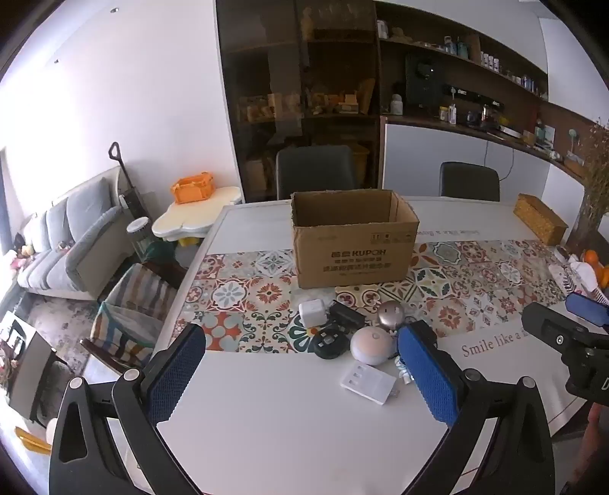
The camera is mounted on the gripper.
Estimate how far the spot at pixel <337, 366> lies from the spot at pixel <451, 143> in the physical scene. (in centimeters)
The distance is about 132.8 cm.
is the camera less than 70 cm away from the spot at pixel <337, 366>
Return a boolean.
true
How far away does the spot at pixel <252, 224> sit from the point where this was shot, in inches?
About 28.2 in.
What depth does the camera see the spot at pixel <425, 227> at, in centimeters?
63.6 cm from the camera.
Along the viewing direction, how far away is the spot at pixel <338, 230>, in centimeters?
It's 38.8 cm away.
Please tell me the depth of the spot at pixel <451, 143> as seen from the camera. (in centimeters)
101.3 cm or so.
